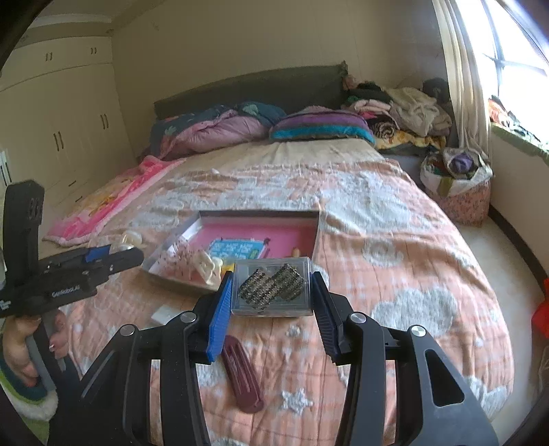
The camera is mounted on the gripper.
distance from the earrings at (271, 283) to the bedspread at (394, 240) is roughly 12.3 inches
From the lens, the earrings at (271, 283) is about 4.3 inches away.
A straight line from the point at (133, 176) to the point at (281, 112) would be 46.0 inches long.
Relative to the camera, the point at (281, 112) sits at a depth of 55.0 inches.
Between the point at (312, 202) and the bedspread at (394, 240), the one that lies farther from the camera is the point at (312, 202).
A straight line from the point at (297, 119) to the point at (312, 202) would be 33.9 inches long.
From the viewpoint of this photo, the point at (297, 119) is 45.8 inches away.
